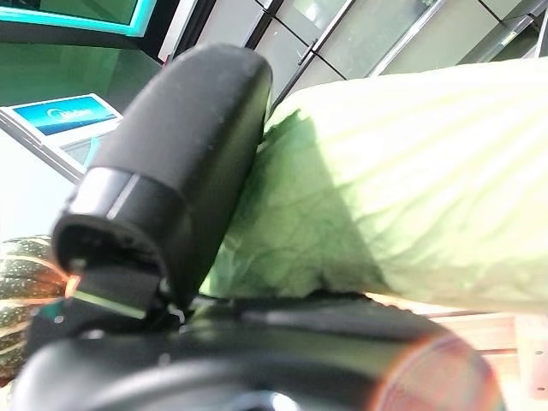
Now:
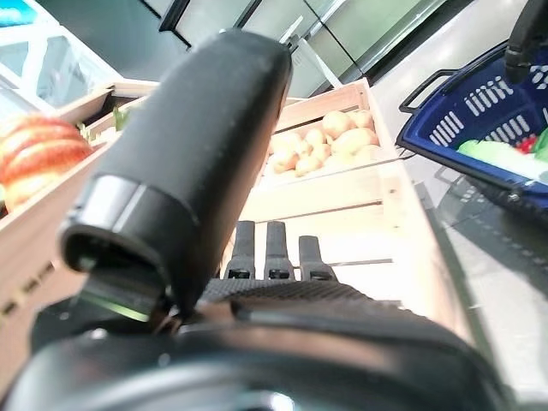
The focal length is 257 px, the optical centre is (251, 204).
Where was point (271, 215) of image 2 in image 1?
hidden
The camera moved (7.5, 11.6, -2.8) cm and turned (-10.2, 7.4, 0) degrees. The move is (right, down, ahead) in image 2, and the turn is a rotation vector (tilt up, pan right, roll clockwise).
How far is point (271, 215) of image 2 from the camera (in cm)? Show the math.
In image 1: hidden, so can't triangulate
Depth by eye ≈ 50.1 cm
